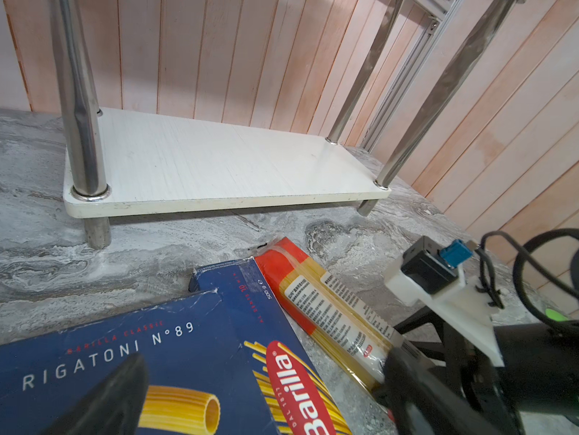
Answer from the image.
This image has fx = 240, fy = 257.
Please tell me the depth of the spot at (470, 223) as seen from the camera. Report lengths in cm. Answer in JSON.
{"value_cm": 73.2}
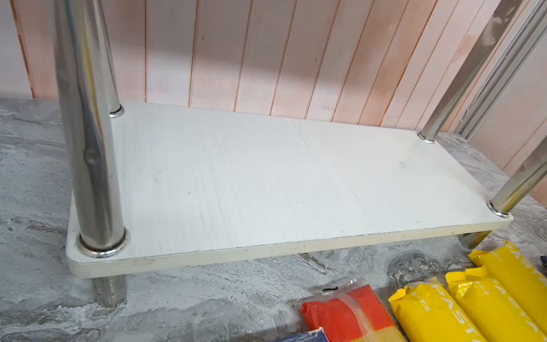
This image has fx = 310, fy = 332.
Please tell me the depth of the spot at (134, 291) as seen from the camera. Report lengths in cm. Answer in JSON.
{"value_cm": 26.0}
